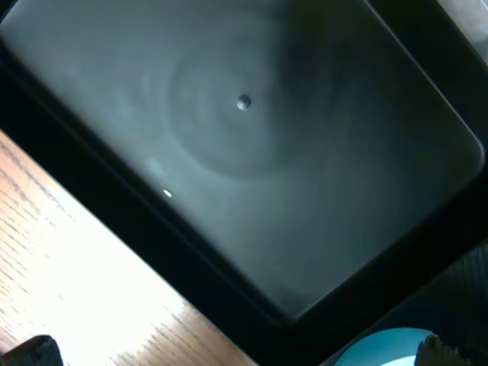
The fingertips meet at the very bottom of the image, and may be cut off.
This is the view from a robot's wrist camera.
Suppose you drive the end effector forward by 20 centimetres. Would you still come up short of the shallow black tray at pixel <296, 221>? no
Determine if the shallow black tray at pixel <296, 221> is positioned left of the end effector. no
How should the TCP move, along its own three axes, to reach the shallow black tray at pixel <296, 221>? right: 3.5 centimetres / down: 4.5 centimetres / forward: 15.2 centimetres
